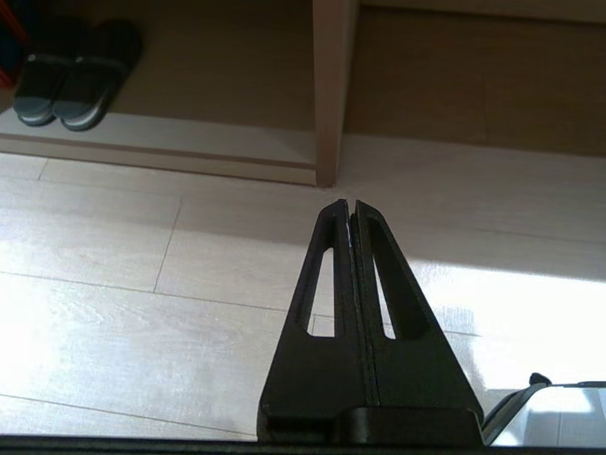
whether the floor @ <98, 252> is farther from the viewer than the surface at <353, 64>
True or false? -> False
distance camera the surface at <398, 163>
Use cm. Leave out the unit. -> 82.0
Is it more than 40 cm from the camera to the surface at <462, 104>? True or false? -> True
Camera-to-surface at <213, 69> range? Use cm. Leave out the unit. -> 85.3
How far is the surface at <67, 148> from where the picture was taken? Use cm. Leave out the unit. -> 81.8
What's the straight distance from the surface at <213, 69> over to the floor @ <98, 252>? Use cm. Leave out the unit. -> 42.7
What depth does the camera see the surface at <92, 161> at? Use cm. Leave out the unit. -> 85.1
